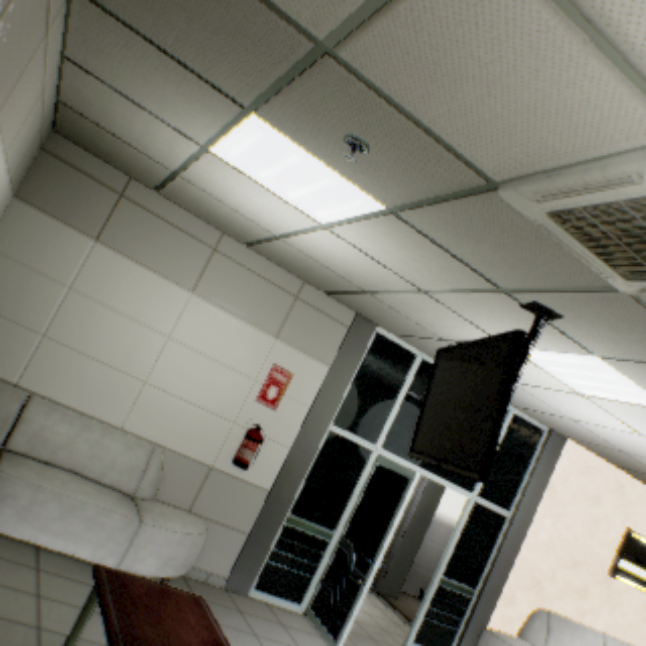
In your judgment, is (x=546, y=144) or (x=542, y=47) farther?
(x=546, y=144)

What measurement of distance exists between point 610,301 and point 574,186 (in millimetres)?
1266

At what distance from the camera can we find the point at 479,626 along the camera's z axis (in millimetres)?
8056

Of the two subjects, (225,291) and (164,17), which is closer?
(164,17)

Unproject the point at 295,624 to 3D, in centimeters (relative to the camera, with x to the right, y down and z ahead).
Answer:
(-27, 318, 665)

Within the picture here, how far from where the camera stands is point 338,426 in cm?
727

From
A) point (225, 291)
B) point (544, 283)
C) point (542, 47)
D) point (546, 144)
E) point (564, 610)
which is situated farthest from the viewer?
point (564, 610)

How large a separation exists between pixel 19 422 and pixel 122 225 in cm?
202

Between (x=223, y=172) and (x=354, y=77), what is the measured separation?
7.25 ft

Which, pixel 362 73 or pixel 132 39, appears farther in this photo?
pixel 132 39

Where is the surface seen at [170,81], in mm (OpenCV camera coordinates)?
(-835, -1330, 3709)

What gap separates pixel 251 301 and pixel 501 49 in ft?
15.9

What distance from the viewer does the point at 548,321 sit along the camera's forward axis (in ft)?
14.8

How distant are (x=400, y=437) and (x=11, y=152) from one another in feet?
16.5

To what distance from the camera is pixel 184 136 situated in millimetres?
4458

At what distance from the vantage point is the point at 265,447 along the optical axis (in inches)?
272

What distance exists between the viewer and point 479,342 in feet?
13.3

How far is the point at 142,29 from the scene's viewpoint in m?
3.28

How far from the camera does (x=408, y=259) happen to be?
15.2ft

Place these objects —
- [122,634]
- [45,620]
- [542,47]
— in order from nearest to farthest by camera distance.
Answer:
[542,47], [122,634], [45,620]

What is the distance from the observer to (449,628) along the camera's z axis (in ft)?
26.2

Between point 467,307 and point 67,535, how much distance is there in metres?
3.71

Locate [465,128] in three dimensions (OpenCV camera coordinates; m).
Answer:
(0.60, -0.80, 2.69)
